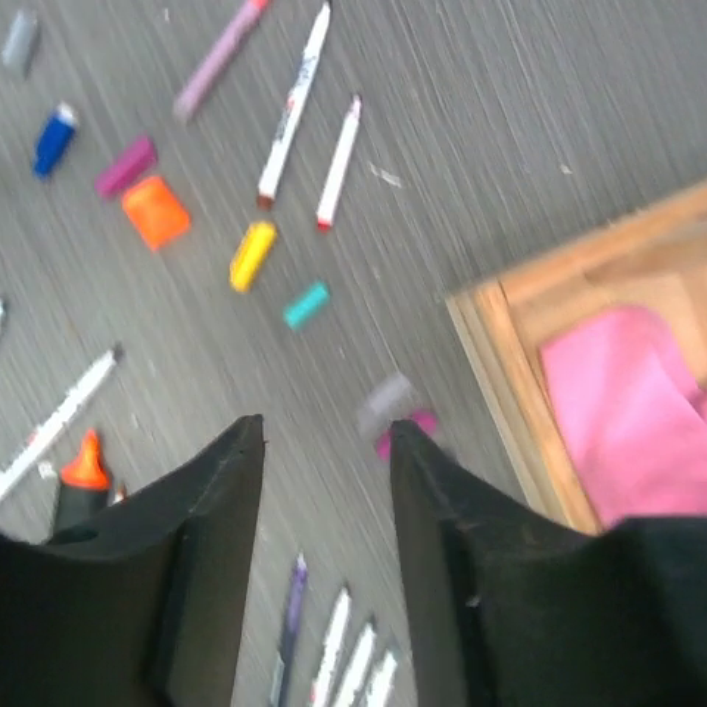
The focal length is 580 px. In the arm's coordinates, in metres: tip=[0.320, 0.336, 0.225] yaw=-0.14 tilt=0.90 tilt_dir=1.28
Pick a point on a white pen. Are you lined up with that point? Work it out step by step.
White pen: pixel (352, 118)
Spot straight below the gripper: (265, 394)
Error right in the image: about 0.053 m
Error up in the image: about 0.170 m
Image right, in the arm's axes = (cos(yaw), sin(yaw)) = (cos(-0.14), sin(-0.14)) = (0.990, -0.140)
Image up, in the arm's axes = (-sin(yaw), cos(yaw)) = (0.140, 0.990)
Move = error right * image right + error up * image up = 0.053 * (0.990, -0.140) + 0.170 * (0.140, 0.990) = (0.076, 0.161) m
New position = tip + move = (0.320, 0.336) + (0.076, 0.161) = (0.396, 0.497) m
Length of the move = sqrt(0.076^2 + 0.161^2) = 0.178 m
Lined up (within 0.02 m)? 0.178 >= 0.02, so no
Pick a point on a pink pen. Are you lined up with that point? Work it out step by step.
Pink pen: pixel (226, 47)
Spot straight below the gripper: (265, 394)
Error right in the image: about -0.025 m
Error up in the image: about 0.204 m
Image right, in the arm's axes = (cos(yaw), sin(yaw)) = (cos(-0.14), sin(-0.14)) = (0.990, -0.140)
Image up, in the arm's axes = (-sin(yaw), cos(yaw)) = (0.140, 0.990)
Move = error right * image right + error up * image up = -0.025 * (0.990, -0.140) + 0.204 * (0.140, 0.990) = (0.004, 0.205) m
New position = tip + move = (0.320, 0.336) + (0.004, 0.205) = (0.324, 0.541) m
Length of the move = sqrt(0.004^2 + 0.205^2) = 0.205 m
Lined up (within 0.02 m)? 0.205 >= 0.02, so no
